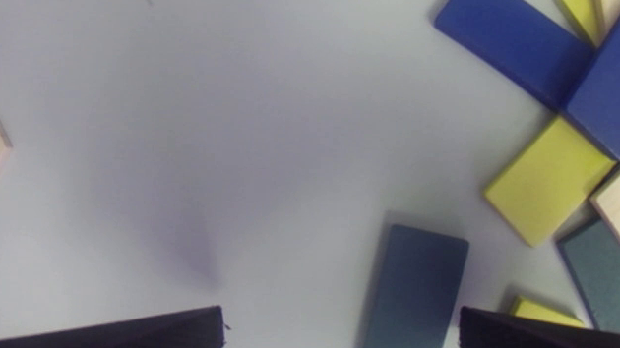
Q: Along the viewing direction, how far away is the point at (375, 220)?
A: 12.2 cm
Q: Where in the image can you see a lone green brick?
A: (414, 302)
